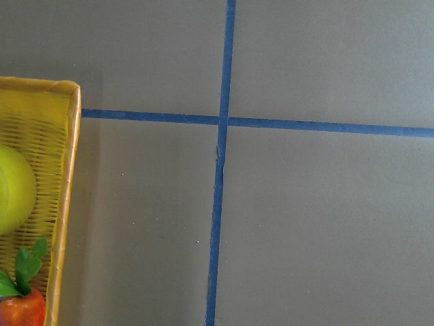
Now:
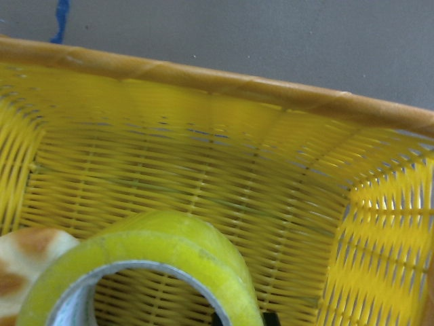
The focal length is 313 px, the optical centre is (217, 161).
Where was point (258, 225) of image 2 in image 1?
[20, 157]
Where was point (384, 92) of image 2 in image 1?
[86, 73]
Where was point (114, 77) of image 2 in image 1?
out of view
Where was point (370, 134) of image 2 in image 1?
[36, 96]
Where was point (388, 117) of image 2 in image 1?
[32, 86]
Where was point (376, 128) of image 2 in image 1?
[33, 92]
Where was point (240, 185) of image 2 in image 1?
[7, 136]
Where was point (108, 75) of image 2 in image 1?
out of view
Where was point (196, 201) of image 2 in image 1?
out of view
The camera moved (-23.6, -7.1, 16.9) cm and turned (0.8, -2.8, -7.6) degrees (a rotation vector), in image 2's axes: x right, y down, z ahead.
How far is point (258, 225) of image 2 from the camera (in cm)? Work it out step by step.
In image 1: (20, 157)
Lens distortion: small
Without the rotation = (20, 157) rotated by (-0.8, 2.8, 7.6) degrees = (43, 137)
Parallax in x = 43 - 258 = -215 px
Pixels from centre = 43 - 217 = -174 px
Depth = (focal length · move right - pixels from centre · move ahead) / parallax = (313 · (-23.6) - (-174) · 16.9) / (-215) = (-7386.8 - (-2940.6)) / (-215) = -4446.2 / (-215) = 20.7 cm
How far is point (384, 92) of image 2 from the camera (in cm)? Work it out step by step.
In image 1: (86, 73)
Lens distortion: small
Without the rotation = (86, 73) rotated by (-0.8, 2.8, 7.6) degrees = (116, 64)
Parallax in x = 116 - 384 = -268 px
Pixels from centre = 116 - 217 = -101 px
Depth = (focal length · move right - pixels from centre · move ahead) / parallax = (313 · (-23.6) - (-101) · 16.9) / (-268) = (-7386.8 - (-1706.9)) / (-268) = -5679.9 / (-268) = 21.2 cm
